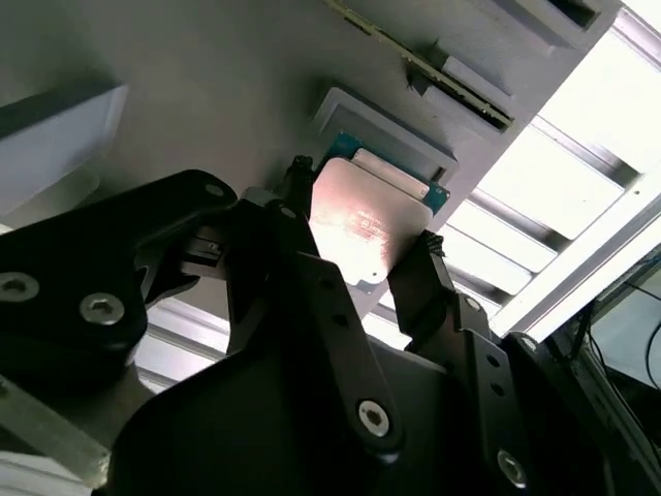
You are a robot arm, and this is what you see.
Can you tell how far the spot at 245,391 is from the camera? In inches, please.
3 inches or so.
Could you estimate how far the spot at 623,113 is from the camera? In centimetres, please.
The camera is 16 centimetres from the spot at 623,113.
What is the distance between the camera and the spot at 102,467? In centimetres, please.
About 6 centimetres.
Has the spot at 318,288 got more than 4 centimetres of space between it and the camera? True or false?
True
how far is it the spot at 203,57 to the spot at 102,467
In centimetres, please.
Close to 14 centimetres.
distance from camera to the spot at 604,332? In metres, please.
Estimated at 1.17 metres.
